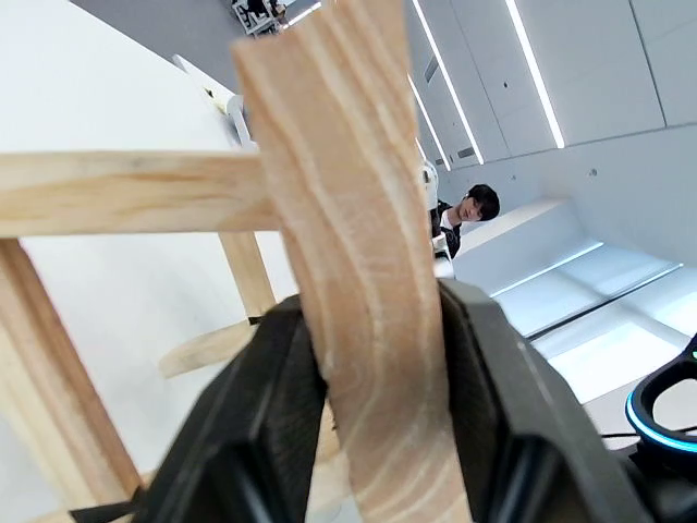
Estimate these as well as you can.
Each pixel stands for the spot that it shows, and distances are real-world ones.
Next, the distance between point (310, 228) and point (53, 160).
=> 7.4 centimetres
Next, the distance between point (16, 216) and point (133, 153).
=> 3.7 centimetres
Next, the distance between point (417, 404) and point (316, 37).
=> 8.1 centimetres
Could you estimate how far point (53, 160) is from the camera?
=> 8.5 centimetres
